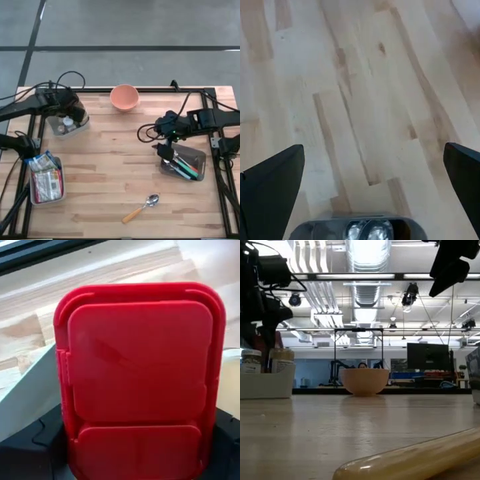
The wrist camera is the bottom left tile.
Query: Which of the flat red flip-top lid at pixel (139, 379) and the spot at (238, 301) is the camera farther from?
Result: The spot at (238, 301).
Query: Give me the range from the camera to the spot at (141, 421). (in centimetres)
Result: 6.8 centimetres.
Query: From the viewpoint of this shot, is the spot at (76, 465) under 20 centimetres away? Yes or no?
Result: Yes.
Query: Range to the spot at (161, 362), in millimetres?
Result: 63 millimetres.
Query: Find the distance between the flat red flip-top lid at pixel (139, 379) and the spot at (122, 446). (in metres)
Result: 0.023 metres.
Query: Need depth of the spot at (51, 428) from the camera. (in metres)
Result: 0.067 metres.
